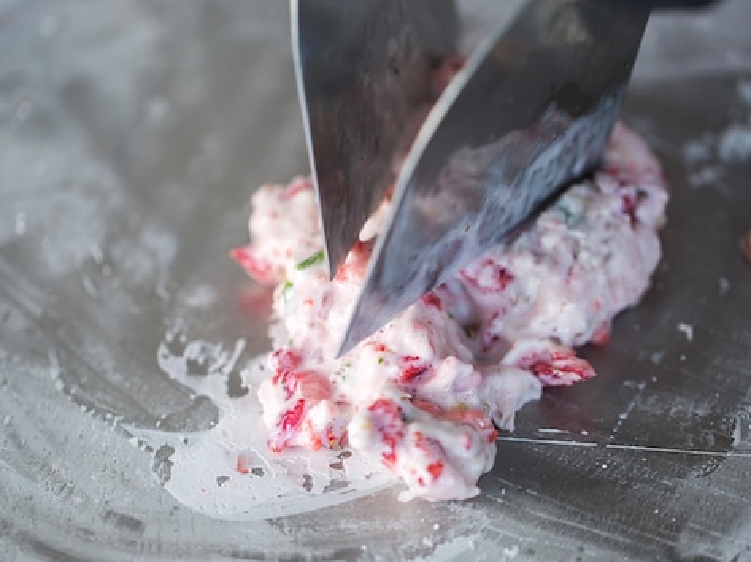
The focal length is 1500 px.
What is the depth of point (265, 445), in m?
0.382
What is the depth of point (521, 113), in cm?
37.1
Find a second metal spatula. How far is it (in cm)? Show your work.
Pixel: (500, 143)
Endpoints: (342, 350), (612, 3)
Apparent span = √((612 − 342)² + (350 − 3)²) = 440 px
True span ≈ 10.8 cm
Depth = focal length × true span / apparent span = 1500 × 10.8 / 440 = 36.8 cm
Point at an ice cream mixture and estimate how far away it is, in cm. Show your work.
Pixel: (451, 327)
Endpoints: (261, 400), (658, 242)
Apparent span = √((658 − 261)² + (400 − 242)²) = 427 px
True span ≈ 11.1 cm
Depth = focal length × true span / apparent span = 1500 × 11.1 / 427 = 39.0 cm
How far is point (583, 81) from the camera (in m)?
0.388
